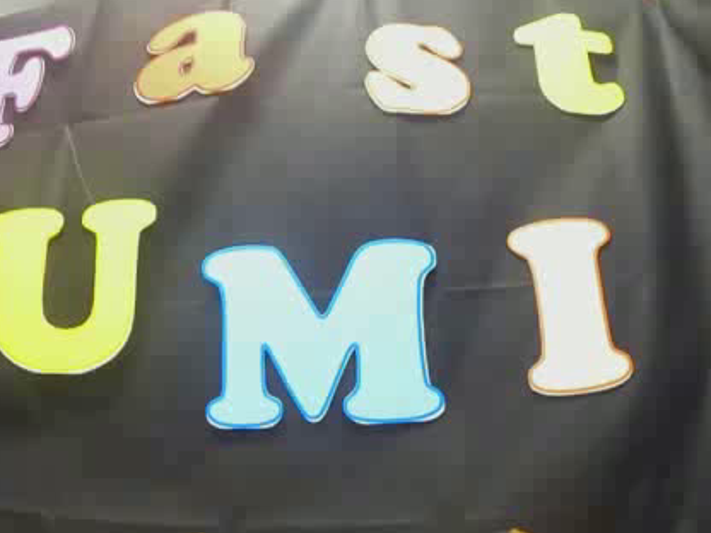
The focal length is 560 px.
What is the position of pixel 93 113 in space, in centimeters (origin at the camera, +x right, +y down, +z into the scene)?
(-48.2, -33.7, 92.8)

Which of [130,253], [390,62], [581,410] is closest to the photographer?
[581,410]

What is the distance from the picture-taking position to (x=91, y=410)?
764 mm

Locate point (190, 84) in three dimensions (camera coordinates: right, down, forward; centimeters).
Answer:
(-29.5, -38.4, 93.8)

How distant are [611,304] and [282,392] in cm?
50.1

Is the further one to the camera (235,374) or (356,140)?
(356,140)

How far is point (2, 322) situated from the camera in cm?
80.5

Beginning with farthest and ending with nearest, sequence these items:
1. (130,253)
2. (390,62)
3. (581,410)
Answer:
1. (390,62)
2. (130,253)
3. (581,410)

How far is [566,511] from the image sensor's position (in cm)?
68.4

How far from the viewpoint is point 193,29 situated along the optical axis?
0.986 meters

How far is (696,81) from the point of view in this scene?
2.749 feet

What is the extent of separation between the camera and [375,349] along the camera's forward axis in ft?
2.534

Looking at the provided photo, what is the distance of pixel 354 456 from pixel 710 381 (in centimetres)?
54.7

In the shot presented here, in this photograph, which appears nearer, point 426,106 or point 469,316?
point 469,316

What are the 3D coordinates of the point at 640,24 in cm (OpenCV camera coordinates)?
(57.2, -58.4, 94.0)

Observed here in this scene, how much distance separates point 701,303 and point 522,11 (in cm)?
71.0

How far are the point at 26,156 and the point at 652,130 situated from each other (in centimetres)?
112.5

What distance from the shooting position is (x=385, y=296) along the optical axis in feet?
2.606

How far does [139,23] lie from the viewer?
998mm

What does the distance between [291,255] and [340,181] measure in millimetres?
153

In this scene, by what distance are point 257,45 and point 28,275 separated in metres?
0.617

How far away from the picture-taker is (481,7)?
0.976m
